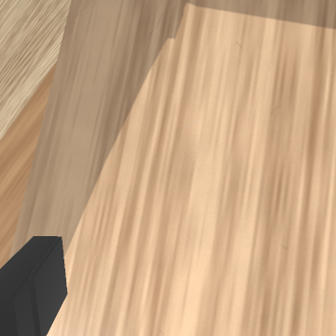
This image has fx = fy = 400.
Give the depth of the surface at 94,9 relative to the camera. 9.6 inches.
Give the depth of the surface at 93,128 relative to the camera. 9.0 inches.
Give the depth of the surface at 315,105 relative to the camera. 7.6 inches.
Give the depth of the surface at 73,304 relative to the camera. 8.2 inches.
Give the depth of the surface at 128,178 relative to the camera. 8.5 inches.
Give the depth of the surface at 287,129 relative to the camera. 7.7 inches.
what is distance between the surface at 287,129 and the surface at 128,178 3.4 inches.
For this image, determine the depth of the surface at 205,275. 7.6 inches.
